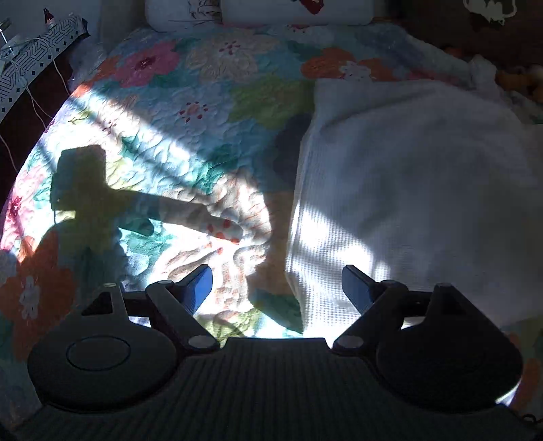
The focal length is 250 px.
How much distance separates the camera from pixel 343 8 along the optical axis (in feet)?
1.249

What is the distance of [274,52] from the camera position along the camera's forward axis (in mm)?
365

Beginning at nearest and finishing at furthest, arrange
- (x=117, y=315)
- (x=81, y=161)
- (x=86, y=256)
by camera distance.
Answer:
1. (x=117, y=315)
2. (x=86, y=256)
3. (x=81, y=161)

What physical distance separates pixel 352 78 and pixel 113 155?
36.6 cm

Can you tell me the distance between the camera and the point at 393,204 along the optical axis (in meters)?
0.234

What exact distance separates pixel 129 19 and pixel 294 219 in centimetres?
90.3

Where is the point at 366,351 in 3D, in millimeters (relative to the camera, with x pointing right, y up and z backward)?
(25, -38, -57)

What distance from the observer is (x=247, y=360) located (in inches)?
2.12

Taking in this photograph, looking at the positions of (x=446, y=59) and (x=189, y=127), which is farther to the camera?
(x=446, y=59)

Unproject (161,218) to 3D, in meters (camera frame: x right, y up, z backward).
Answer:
(-0.122, -0.010, -0.252)

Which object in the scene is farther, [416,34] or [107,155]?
[416,34]

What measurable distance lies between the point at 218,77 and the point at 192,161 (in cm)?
17.8

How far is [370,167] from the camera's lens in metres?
0.256

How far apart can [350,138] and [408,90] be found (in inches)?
5.74

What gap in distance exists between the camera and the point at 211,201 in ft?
0.858

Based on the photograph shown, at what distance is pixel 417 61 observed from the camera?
358 millimetres

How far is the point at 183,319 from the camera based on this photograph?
0.235 feet

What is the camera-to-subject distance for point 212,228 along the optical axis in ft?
0.804

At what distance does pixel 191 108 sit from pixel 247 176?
0.156 meters

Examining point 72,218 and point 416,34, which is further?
point 416,34

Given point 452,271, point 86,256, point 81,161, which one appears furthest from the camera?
point 81,161

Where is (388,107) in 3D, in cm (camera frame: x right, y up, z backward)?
(15.0, 13.4, -29.1)

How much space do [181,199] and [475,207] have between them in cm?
33.3
